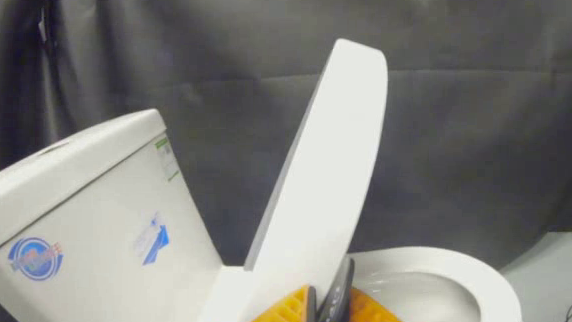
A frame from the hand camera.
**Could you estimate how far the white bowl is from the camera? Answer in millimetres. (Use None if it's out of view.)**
roughly 408 mm

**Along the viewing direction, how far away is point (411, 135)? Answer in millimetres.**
roughly 665 mm

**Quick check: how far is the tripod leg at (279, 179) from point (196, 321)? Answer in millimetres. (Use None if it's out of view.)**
None

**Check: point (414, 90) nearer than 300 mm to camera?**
no

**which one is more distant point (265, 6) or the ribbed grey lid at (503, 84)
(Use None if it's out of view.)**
None

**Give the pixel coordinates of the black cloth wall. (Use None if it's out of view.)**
(477, 124)

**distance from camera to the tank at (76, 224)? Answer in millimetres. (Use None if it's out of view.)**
roughly 263 mm

